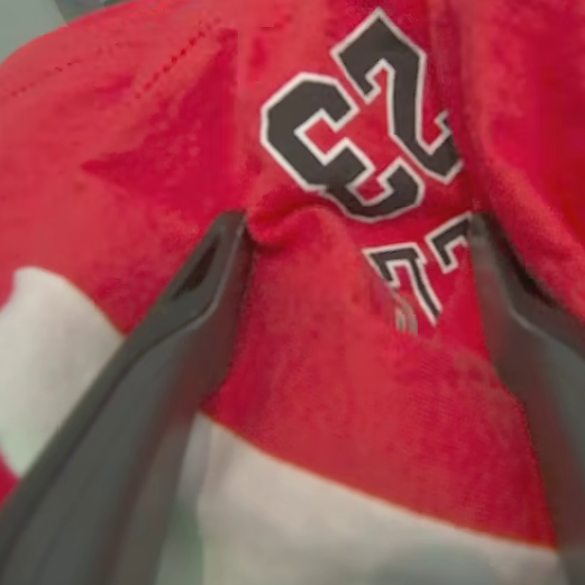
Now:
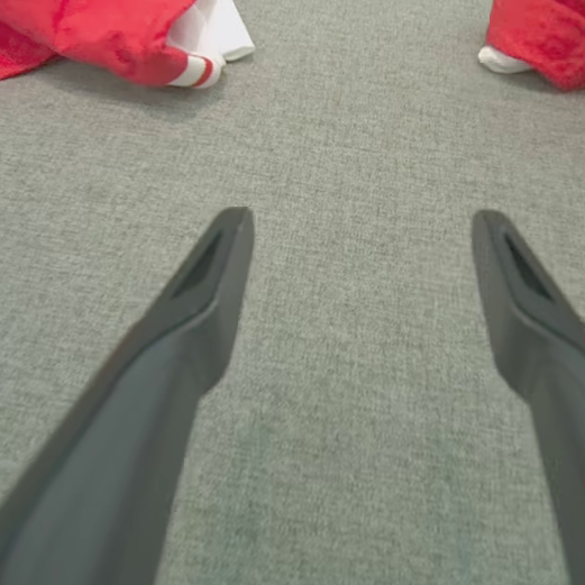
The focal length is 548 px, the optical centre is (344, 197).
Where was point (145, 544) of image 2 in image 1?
on the gripper
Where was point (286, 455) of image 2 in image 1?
out of view
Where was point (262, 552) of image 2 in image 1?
out of view
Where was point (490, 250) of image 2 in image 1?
moved
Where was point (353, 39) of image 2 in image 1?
out of view
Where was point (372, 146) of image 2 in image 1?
out of view
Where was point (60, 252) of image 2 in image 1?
out of view
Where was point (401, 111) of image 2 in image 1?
out of view
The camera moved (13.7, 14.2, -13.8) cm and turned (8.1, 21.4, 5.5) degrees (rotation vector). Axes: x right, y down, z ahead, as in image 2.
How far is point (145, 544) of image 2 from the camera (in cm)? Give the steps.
In image 1: it moves with the camera, so can't triangulate
Depth ≈ 6.4 cm
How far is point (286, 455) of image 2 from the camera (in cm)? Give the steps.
In image 1: out of view, so can't triangulate
Depth ≈ 14.2 cm
